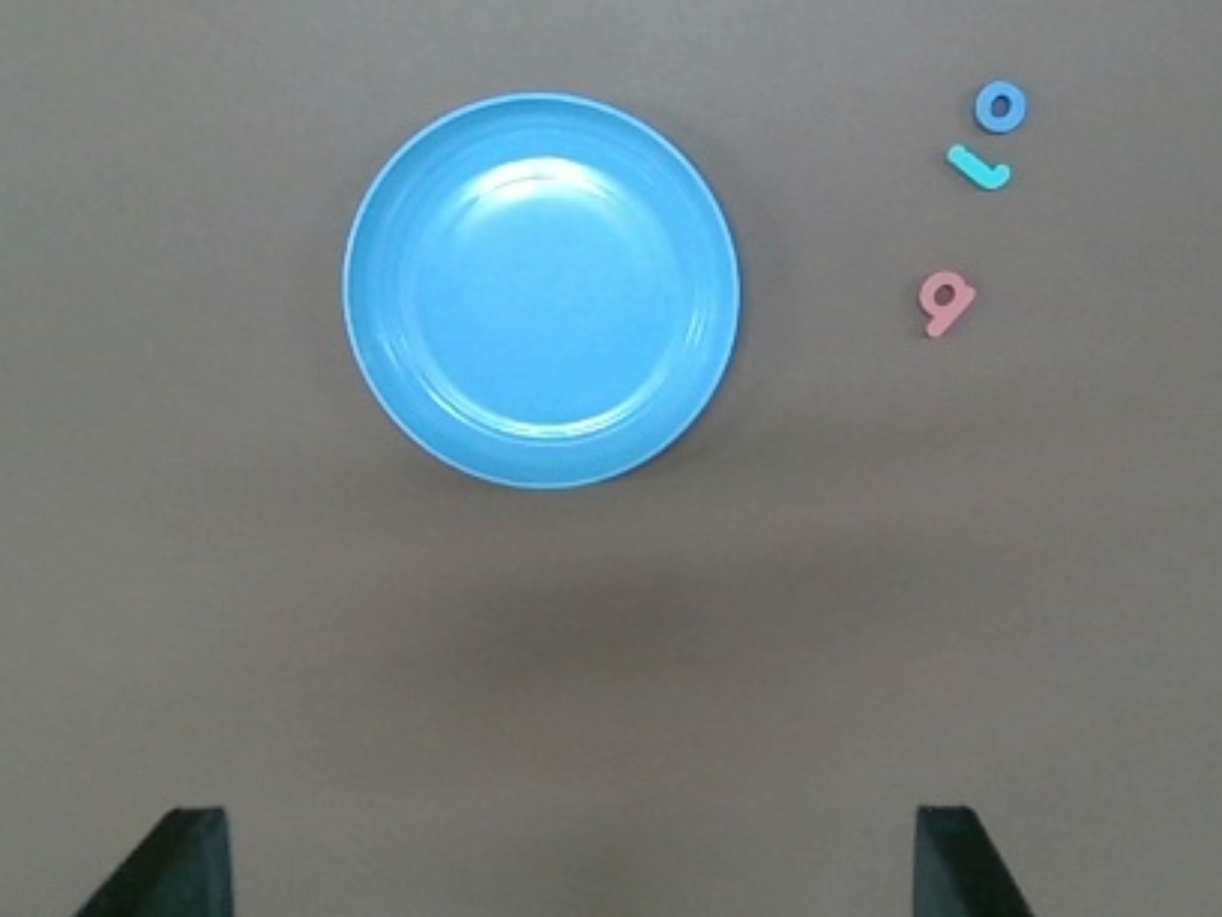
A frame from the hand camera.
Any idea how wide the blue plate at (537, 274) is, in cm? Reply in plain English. The physical width of the blue plate at (537, 274) comes out to 19.7 cm.
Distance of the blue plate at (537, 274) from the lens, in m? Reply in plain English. The blue plate at (537, 274) sits 0.597 m from the camera.
